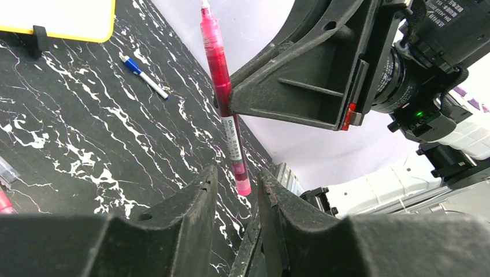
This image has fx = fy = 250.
**To approach the white-bodied pen seen at (132, 64) from its side facing away from the gripper, should you come in from the left or right, in the camera's view?
A. right
B. left**
B

**After flipping this image so top swaps with bottom, is the white-bodied pen seen at (132, 64) on the right or left?
A. left
B. right**
A

